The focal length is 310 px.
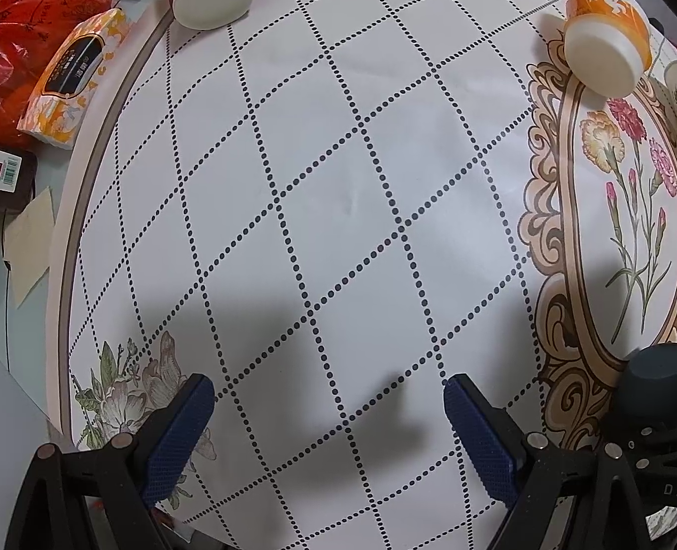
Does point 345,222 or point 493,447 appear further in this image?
point 345,222

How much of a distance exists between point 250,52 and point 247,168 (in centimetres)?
9.5

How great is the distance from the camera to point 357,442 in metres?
0.15

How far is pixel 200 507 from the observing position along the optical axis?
0.16 metres

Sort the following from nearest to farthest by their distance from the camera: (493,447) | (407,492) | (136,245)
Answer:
(493,447), (407,492), (136,245)

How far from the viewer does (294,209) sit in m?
0.16

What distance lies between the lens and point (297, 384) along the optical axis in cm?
15.5

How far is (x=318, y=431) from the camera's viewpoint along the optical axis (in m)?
0.15

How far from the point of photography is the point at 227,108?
0.541 ft

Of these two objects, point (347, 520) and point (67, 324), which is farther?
point (67, 324)

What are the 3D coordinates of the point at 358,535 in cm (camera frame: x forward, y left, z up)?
(14.7, -1.5, -16.9)

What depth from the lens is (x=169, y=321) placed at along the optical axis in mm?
165

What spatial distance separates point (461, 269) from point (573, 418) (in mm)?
126

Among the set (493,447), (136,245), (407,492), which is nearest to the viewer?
(493,447)

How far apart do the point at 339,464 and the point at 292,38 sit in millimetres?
270

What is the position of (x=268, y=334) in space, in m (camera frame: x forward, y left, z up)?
(0.157, 0.037, -0.031)

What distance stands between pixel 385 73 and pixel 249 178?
104mm

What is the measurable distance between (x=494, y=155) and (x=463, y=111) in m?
0.03

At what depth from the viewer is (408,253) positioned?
15.0 centimetres

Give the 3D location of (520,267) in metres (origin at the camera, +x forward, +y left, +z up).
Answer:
(0.143, -0.097, 0.005)

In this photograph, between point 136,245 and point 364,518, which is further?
point 136,245

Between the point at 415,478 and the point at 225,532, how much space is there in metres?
0.15

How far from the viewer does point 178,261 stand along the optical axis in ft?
0.54
